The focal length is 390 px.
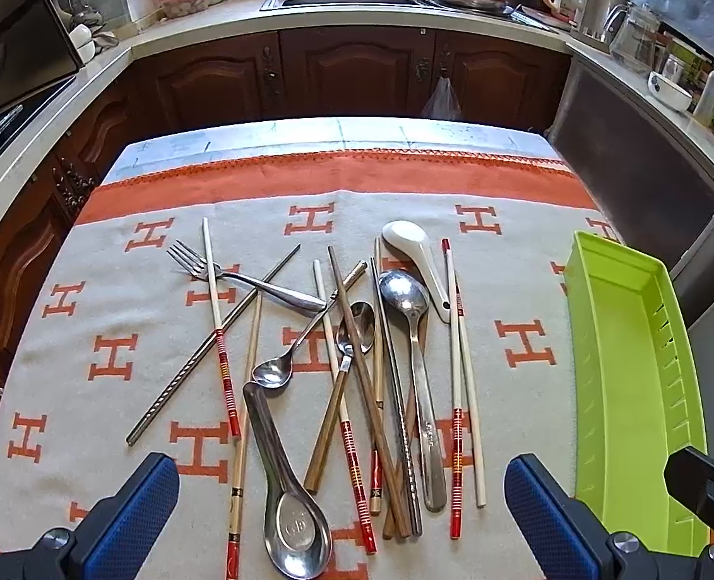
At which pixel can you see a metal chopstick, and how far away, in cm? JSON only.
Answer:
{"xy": [197, 355], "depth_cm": 27.8}

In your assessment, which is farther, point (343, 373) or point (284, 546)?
point (343, 373)

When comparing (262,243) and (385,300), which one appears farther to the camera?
(262,243)

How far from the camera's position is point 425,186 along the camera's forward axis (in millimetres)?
423

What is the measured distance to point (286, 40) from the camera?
0.749 m

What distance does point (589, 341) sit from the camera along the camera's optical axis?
262 millimetres

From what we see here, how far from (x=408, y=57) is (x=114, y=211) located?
29.67 inches

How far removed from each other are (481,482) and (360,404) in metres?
0.100

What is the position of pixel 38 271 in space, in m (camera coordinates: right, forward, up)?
(-0.458, 0.426, 0.047)

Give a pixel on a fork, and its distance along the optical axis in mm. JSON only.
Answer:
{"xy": [286, 295], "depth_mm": 315}

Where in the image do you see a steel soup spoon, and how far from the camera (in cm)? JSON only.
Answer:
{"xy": [285, 498], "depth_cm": 21.3}

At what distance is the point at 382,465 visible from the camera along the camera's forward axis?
0.226 m

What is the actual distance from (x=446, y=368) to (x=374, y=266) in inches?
4.32

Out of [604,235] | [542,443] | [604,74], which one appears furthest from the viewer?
[604,74]

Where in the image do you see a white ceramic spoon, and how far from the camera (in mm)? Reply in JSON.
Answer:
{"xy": [408, 238], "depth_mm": 344}

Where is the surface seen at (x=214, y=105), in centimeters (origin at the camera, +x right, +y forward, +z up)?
(-33.9, 84.2, 47.1)

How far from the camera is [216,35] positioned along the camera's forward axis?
701mm

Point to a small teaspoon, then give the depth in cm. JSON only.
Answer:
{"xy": [284, 362], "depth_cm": 27.6}

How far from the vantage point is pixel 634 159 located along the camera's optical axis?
0.651m

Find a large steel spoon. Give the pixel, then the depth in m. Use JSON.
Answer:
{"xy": [415, 362], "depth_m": 0.278}

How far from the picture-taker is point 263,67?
0.790m

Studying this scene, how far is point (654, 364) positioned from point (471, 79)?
0.847 m

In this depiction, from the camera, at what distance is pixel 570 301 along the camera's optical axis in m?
0.323
